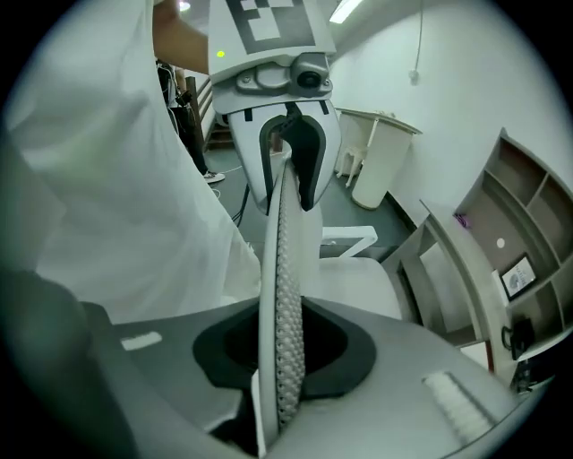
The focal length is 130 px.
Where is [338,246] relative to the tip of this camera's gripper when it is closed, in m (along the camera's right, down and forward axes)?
(0.351, 0.053, 0.738)

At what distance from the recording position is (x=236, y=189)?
4.007 ft

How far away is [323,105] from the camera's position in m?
0.092

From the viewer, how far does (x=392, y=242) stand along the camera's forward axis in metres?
0.888

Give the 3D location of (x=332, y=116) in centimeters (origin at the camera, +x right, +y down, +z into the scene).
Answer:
(4.1, -10.0, 9.6)

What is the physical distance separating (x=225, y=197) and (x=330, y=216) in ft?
3.042

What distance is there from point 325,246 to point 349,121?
52.31 inches

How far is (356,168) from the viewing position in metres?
1.216

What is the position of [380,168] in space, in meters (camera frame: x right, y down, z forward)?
(0.747, -0.486, 0.885)

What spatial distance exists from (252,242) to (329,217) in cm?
61.4

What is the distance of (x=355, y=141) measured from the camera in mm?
1201

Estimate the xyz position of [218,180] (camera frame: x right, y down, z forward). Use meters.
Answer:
(-0.719, -0.526, 1.317)

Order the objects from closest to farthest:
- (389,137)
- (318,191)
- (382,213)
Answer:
(318,191) < (389,137) < (382,213)

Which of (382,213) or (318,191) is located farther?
(382,213)

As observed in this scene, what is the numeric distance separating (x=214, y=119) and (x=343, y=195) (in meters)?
2.793

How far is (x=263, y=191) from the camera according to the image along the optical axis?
11.7 cm

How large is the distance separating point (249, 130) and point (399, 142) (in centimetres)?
115.4

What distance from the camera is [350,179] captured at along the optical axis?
1.341m

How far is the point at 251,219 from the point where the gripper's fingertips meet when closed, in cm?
91.7

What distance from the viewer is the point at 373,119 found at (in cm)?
84.4

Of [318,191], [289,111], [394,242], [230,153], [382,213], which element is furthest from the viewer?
[230,153]

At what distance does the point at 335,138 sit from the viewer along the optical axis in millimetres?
108

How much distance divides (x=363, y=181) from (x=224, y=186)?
52.06 inches

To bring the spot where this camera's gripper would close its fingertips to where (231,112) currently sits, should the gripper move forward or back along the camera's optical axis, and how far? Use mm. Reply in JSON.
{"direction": "back", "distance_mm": 25}

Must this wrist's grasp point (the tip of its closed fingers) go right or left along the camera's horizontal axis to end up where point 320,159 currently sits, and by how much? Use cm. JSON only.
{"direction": "right", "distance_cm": 4.0}

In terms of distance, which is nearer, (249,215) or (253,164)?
(253,164)

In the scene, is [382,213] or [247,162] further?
[382,213]
